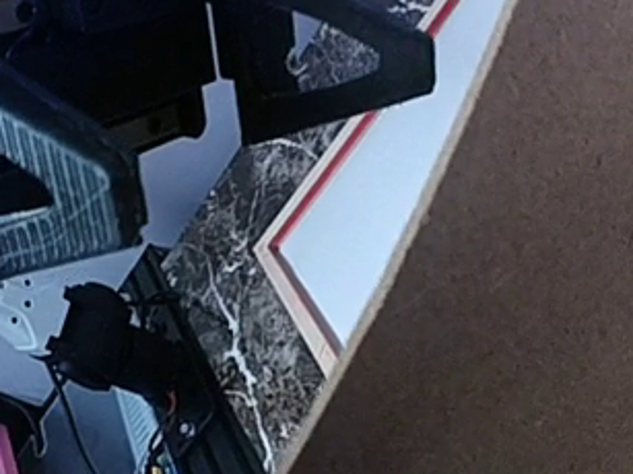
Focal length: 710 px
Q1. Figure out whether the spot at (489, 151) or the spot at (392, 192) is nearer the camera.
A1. the spot at (489, 151)

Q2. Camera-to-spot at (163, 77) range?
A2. roughly 8.3 in

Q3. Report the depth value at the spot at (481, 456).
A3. roughly 4.2 in

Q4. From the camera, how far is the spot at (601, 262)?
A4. roughly 4.5 in

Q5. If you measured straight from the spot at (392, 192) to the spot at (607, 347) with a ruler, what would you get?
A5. roughly 17.3 in

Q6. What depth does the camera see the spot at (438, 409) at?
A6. roughly 4.0 in

